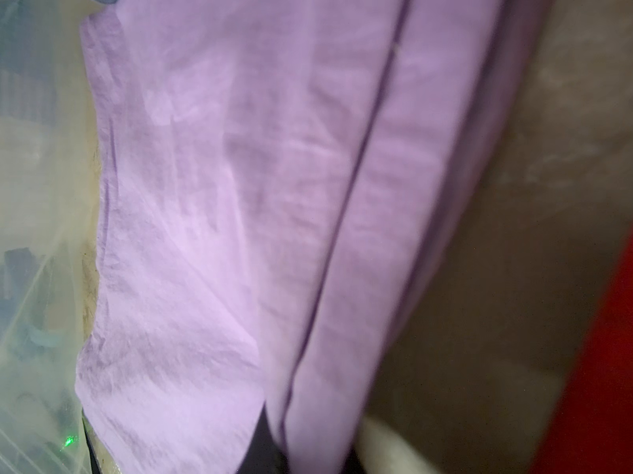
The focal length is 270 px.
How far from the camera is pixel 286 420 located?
0.250ft

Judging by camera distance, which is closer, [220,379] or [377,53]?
[377,53]

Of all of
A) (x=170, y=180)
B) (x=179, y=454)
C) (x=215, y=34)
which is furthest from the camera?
(x=179, y=454)

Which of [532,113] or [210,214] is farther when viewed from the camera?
[210,214]

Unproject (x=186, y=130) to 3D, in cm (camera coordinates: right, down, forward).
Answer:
(-5.1, -3.9, 10.2)

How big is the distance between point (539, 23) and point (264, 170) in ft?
0.24

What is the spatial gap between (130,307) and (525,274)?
0.630 ft

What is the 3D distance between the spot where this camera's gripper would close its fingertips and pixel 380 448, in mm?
35

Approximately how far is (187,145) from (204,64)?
0.03 meters

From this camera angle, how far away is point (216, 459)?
4.91 inches

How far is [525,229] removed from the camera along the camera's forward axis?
0.229 ft

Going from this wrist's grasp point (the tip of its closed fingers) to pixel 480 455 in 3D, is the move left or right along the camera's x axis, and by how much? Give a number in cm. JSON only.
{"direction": "right", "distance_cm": 5.4}

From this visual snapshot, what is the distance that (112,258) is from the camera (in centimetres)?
16.8

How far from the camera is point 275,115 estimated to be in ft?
0.25

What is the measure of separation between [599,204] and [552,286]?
0.02 metres

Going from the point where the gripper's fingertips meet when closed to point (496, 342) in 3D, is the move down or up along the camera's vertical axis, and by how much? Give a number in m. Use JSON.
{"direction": "up", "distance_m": 0.023}

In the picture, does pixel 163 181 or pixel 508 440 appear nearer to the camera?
pixel 508 440

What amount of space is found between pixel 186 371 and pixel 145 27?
0.500 ft

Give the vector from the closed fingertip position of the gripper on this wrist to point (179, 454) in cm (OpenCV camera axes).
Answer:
(-6.5, 5.6, 3.9)

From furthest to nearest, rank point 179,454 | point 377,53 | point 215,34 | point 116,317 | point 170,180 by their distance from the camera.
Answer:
point 116,317
point 179,454
point 170,180
point 215,34
point 377,53

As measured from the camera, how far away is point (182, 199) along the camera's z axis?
10.9 centimetres

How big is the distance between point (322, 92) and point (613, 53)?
0.199 ft

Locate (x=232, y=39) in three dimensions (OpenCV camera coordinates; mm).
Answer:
(-27, -59, 83)

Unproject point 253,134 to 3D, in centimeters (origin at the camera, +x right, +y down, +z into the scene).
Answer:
(-1.9, -2.9, 7.9)

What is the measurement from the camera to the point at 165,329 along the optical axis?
13.8 centimetres

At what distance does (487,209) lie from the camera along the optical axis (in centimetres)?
7.3

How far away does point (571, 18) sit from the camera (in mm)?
62
